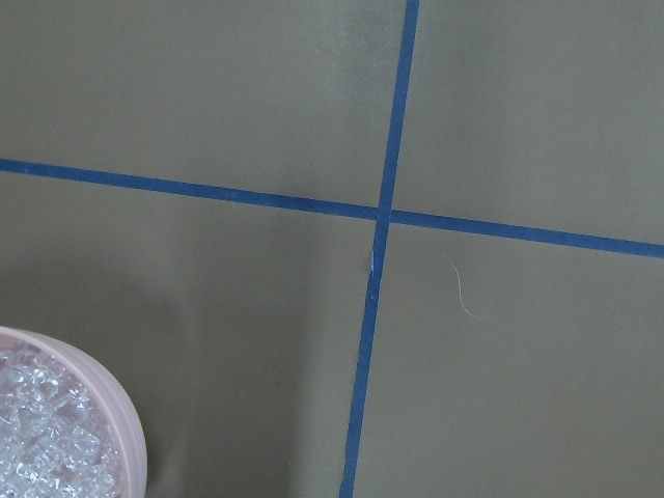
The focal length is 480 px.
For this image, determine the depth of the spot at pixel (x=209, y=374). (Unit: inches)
14.6 inches
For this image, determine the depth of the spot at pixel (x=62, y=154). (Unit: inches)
15.3 inches
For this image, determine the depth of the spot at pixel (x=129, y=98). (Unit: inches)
15.4 inches
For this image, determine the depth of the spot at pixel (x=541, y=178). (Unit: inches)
14.7 inches
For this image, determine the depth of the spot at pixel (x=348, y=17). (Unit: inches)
15.3 inches
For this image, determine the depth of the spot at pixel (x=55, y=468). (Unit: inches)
12.7 inches
